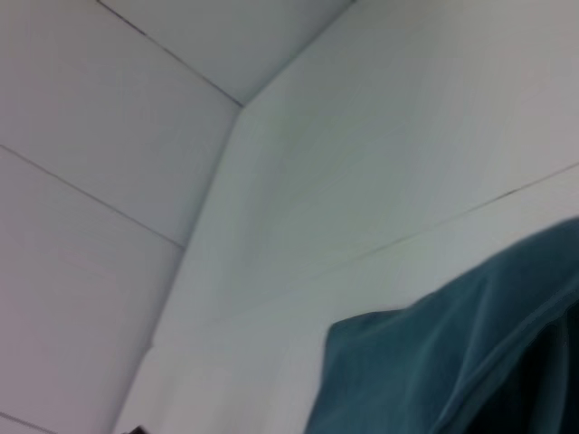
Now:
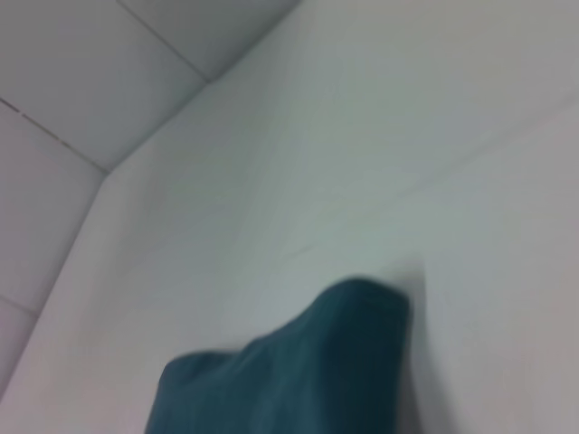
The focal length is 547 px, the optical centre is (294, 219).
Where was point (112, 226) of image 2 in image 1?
[252, 162]
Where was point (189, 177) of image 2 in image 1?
[336, 109]
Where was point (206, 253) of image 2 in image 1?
[366, 194]
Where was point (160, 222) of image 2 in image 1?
[306, 159]
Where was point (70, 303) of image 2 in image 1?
[214, 238]
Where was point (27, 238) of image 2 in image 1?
[170, 172]
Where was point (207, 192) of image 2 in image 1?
[361, 125]
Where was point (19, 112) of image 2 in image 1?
[158, 45]
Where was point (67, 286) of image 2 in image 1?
[210, 221]
